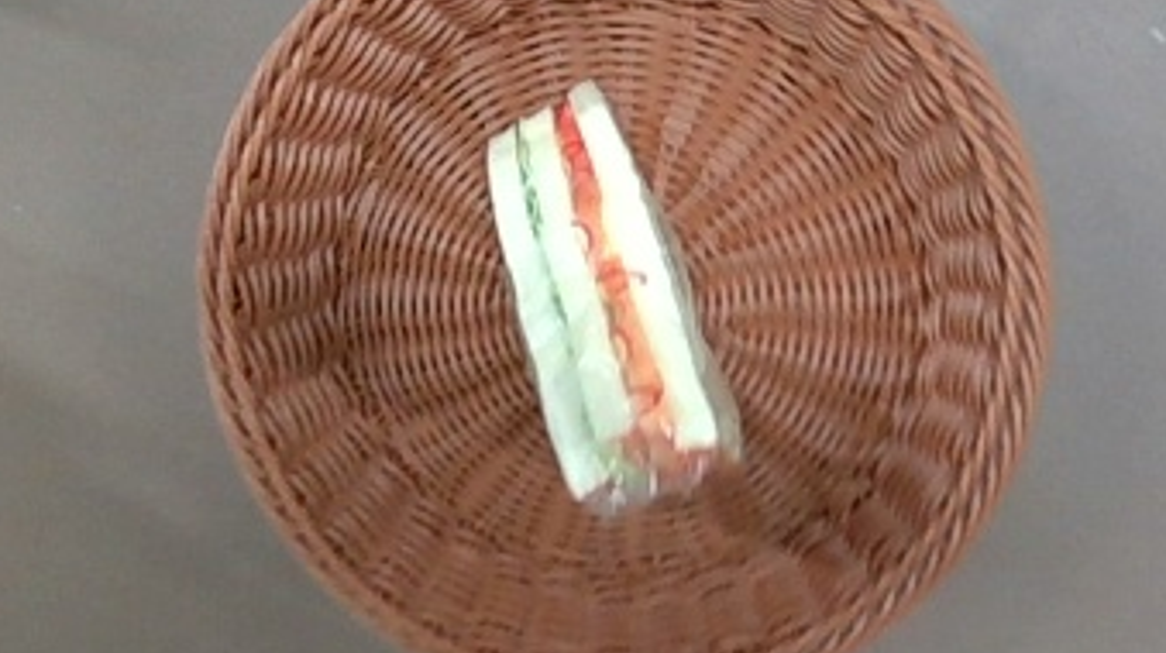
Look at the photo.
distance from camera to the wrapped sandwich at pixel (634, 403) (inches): 15.6
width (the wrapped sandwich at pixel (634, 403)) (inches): 2.1
